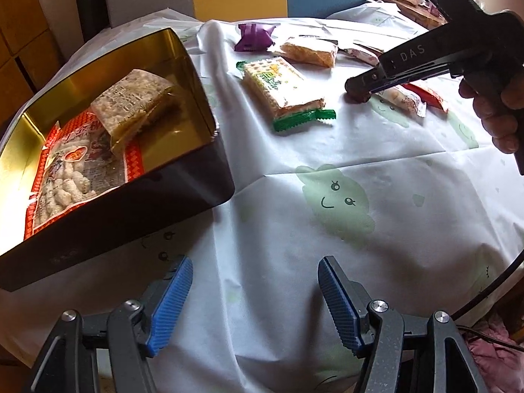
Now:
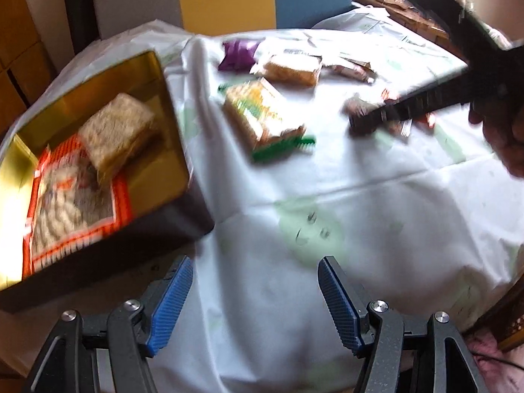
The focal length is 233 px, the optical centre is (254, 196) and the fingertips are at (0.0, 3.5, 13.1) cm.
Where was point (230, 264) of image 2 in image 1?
[252, 230]
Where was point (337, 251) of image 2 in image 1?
[362, 218]
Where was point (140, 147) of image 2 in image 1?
[156, 116]
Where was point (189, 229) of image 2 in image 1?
[208, 192]
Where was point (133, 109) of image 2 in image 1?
[149, 80]
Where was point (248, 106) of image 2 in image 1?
[267, 79]
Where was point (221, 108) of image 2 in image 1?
[239, 82]
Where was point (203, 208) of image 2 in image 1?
[225, 167]
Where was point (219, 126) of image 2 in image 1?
[239, 98]
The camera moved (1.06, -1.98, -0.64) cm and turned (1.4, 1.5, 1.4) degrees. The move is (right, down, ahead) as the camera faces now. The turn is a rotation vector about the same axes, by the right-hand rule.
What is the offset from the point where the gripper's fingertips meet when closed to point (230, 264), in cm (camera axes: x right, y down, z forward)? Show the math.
Match in image 1: (252, 230)
Lens distortion: too large to triangulate
Estimated depth ~ 14.7 cm
Right of the camera = (x - centre x) * depth / focal length = (230 - 254) * 14.7 / 233 = -1.5 cm
Down from the camera = (y - centre y) * depth / focal length = (264 - 196) * 14.7 / 233 = 4.3 cm
Offset = (right, down, depth) - fingertips = (-1.5, 4.3, 14.7) - (0.0, 3.5, 13.1) = (-1.5, 0.8, 1.6) cm
Is that point where the fingertips would close? maybe
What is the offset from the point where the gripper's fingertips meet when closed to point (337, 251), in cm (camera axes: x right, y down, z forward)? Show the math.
Match in image 1: (362, 218)
Lens distortion: too large to triangulate
Estimated depth ~ 14.5 cm
Right of the camera ~ 5.5 cm
Down from the camera ~ 3.6 cm
Offset = (right, down, depth) - fingertips = (5.5, 3.6, 14.5) - (0.0, 3.5, 13.1) = (5.5, 0.1, 1.4) cm
Is that point where the fingertips would close? no
